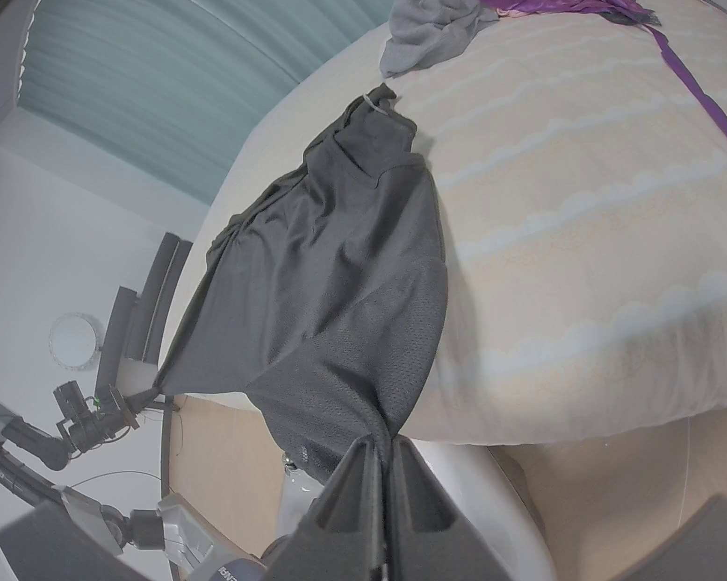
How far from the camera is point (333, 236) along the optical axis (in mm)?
249

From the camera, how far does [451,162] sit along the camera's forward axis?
194 mm

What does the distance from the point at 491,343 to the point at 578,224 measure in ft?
0.301

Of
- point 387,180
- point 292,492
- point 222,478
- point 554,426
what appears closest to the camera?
point 554,426

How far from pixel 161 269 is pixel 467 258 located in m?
2.592

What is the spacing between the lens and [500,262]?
139 mm

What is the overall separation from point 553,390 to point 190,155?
8.500 feet

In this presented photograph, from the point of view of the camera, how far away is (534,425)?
0.105 m

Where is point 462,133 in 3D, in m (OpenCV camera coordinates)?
(0.091, -0.152, 0.200)

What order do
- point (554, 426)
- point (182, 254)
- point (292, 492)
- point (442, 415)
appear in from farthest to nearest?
point (182, 254) → point (292, 492) → point (442, 415) → point (554, 426)

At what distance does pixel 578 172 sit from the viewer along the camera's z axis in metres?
0.120

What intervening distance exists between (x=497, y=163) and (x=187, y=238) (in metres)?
2.707

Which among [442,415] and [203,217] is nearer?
[442,415]

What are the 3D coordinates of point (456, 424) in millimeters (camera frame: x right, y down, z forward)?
(59, 85, 133)

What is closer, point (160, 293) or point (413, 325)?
point (413, 325)

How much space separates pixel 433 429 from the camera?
145 mm

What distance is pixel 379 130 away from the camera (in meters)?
0.233

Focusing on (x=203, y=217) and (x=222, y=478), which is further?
(x=203, y=217)

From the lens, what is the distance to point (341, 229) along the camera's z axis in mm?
244

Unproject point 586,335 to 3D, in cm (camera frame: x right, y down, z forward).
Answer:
(11.5, 2.1, 9.4)

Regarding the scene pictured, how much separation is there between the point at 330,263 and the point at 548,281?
0.164 meters

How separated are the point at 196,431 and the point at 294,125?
2.107 m

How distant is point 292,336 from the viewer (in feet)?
0.739
